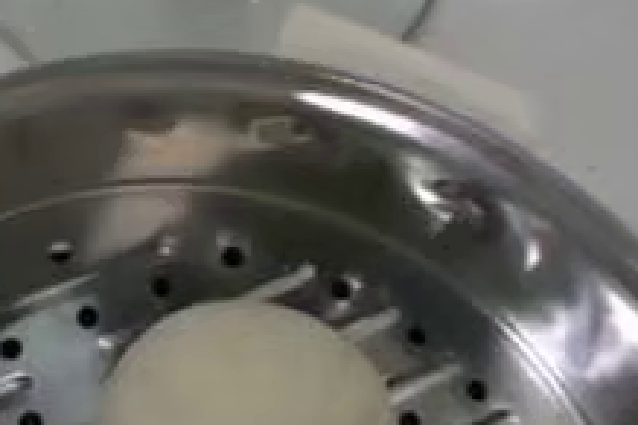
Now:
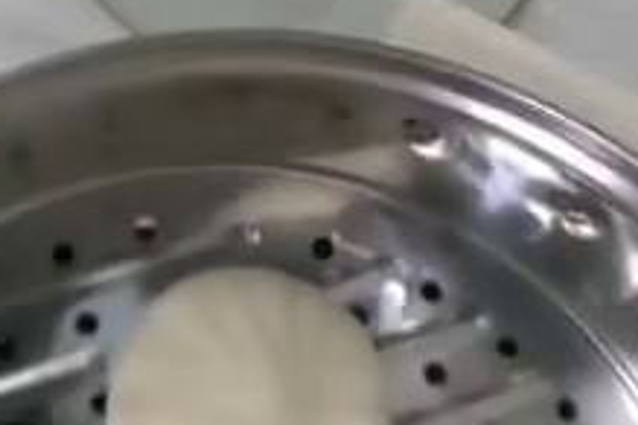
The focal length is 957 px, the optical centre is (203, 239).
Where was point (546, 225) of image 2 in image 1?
[442, 219]
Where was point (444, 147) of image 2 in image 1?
[339, 151]
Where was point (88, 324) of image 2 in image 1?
[12, 349]
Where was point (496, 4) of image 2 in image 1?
[394, 22]
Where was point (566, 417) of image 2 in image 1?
[477, 398]
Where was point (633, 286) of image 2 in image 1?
[529, 271]
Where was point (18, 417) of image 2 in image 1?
out of view
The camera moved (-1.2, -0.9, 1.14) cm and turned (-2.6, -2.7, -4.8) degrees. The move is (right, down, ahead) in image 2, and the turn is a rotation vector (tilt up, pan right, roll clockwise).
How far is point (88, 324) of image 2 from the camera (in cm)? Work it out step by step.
Match in image 1: (12, 349)
Lens distortion: small
With the camera's turn undone = (12, 349) rotated by (2.6, 2.7, 4.8) degrees = (52, 290)
Disparity in x = 52 - 88 = -36 px
Pixels from centre = 52 - 203 = -151 px
Depth = (focal length · move right - pixels from centre · move ahead) / disparity = (957 · (-1.2) - (-151) · 1.14) / (-36) = (-1148.4 - (-172.14)) / (-36) = -976.26 / (-36) = 27.1 cm
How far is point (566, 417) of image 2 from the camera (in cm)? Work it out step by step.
Match in image 1: (477, 398)
Lens distortion: small
With the camera's turn undone = (477, 398) rotated by (2.6, 2.7, 4.8) degrees = (512, 380)
Disparity in x = 512 - 566 = -54 px
Pixels from centre = 512 - 203 = 309 px
Depth = (focal length · move right - pixels from centre · move ahead) / disparity = (957 · (-1.2) - 309 · 1.14) / (-54) = (-1148.4 - 352.26) / (-54) = -1500.66 / (-54) = 27.8 cm
